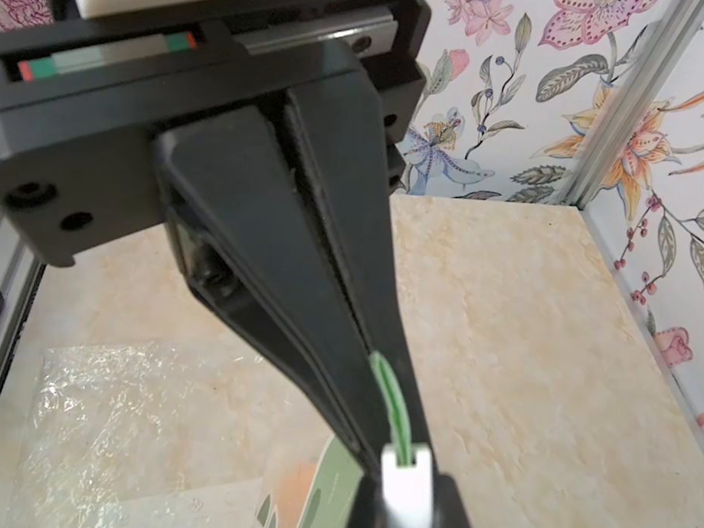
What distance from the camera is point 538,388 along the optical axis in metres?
0.582

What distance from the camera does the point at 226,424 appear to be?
0.508 meters

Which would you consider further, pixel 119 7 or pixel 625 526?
pixel 625 526

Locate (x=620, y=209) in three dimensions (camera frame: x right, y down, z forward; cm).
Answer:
(41.4, -7.9, 74.0)

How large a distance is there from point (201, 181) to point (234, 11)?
39mm

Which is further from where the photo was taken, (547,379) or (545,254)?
(545,254)

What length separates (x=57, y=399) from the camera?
0.500m

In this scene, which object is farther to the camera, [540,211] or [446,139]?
[540,211]

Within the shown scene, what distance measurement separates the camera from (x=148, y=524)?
1.483 feet

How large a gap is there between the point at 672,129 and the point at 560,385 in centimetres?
35.7

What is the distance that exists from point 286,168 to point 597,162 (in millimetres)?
768

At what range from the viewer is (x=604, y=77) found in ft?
2.144

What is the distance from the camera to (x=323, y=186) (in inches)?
4.11

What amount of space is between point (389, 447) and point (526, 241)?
686mm

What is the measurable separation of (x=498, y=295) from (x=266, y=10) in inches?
23.36

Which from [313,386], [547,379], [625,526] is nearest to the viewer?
[313,386]

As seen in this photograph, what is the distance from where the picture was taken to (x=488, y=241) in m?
0.719

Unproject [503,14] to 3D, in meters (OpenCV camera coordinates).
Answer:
(0.186, -0.284, 0.588)

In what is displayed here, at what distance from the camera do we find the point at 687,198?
61.4 centimetres

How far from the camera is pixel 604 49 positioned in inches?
24.52

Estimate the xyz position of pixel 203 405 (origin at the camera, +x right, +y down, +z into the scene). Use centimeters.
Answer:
(-13.4, 12.1, 51.6)

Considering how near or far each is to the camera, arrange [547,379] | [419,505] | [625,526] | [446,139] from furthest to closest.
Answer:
[446,139] > [547,379] > [625,526] > [419,505]

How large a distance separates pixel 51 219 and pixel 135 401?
0.440 m
